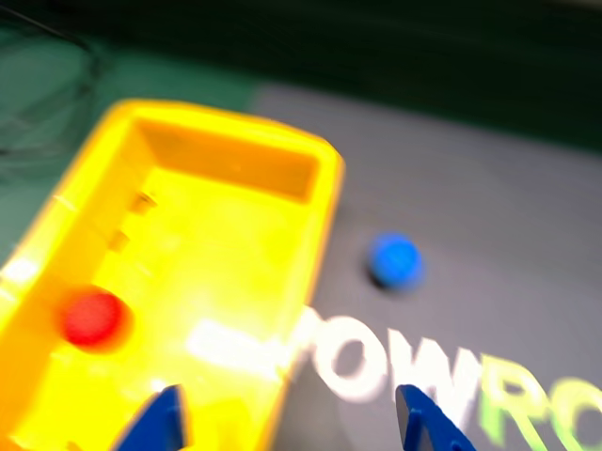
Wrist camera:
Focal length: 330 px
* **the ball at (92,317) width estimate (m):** 0.03
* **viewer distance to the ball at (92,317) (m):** 0.18
